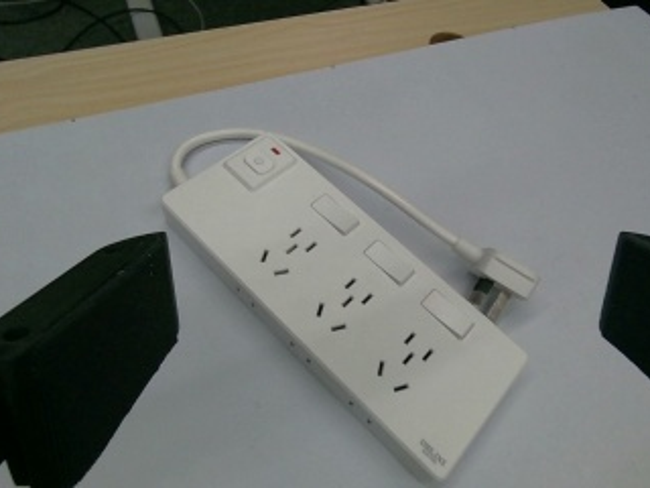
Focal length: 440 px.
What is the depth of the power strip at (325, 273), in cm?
24.8
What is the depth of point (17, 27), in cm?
124.6
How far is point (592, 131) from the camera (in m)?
0.38
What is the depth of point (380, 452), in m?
0.23
